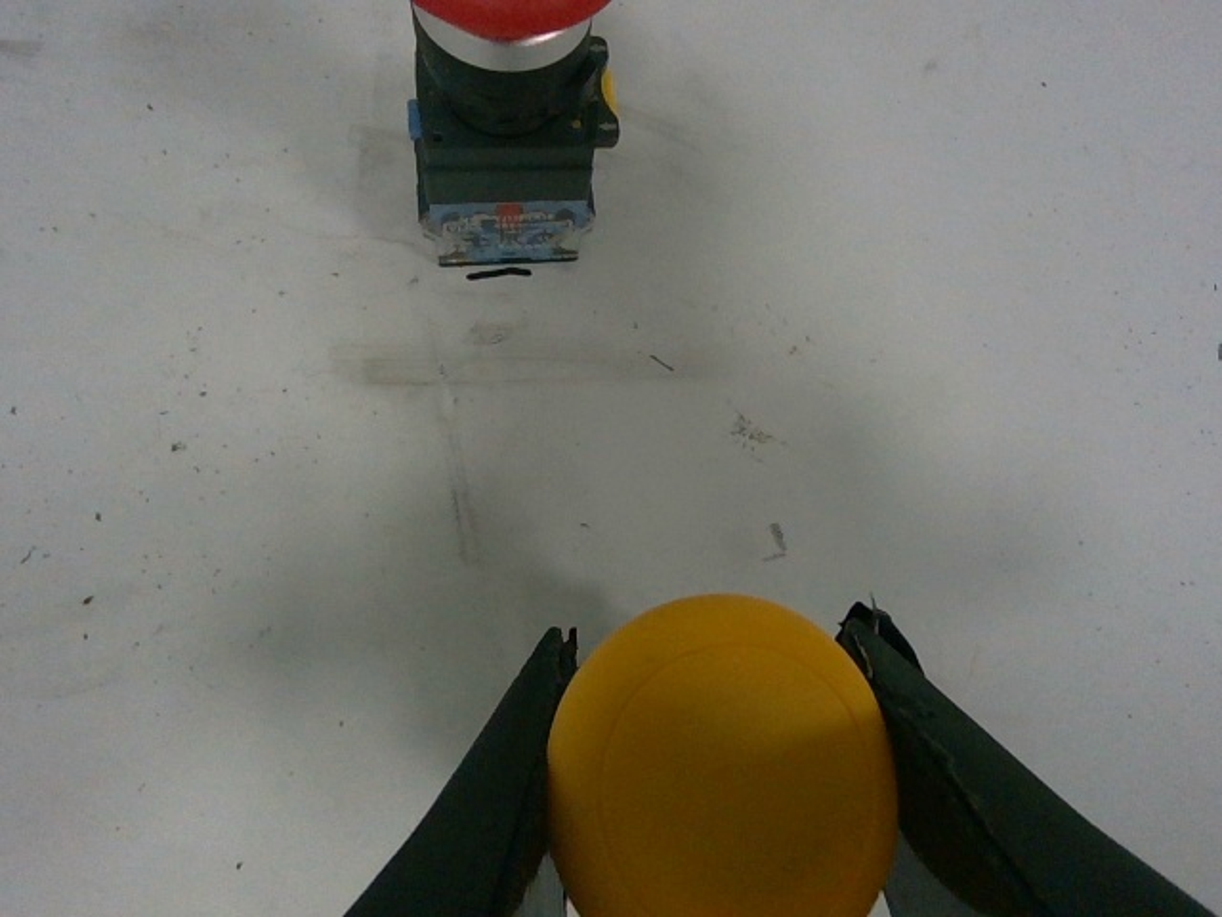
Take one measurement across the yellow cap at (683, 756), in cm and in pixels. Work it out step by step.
Real size ≈ 3.5 cm
Endpoints: (548, 756), (890, 756)
Size in pixels = 890 - 548 = 342 px
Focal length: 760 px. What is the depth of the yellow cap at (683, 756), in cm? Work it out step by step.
Depth = focal length × real size / size in pixels = 760 × 3.5 / 342 = 7.8 cm
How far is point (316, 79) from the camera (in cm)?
18.0
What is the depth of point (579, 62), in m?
0.128
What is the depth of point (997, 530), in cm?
17.7
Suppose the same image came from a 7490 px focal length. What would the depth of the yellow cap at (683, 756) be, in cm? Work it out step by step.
Depth = focal length × real size / size in pixels = 7490 × 3.5 / 342 = 76.7 cm
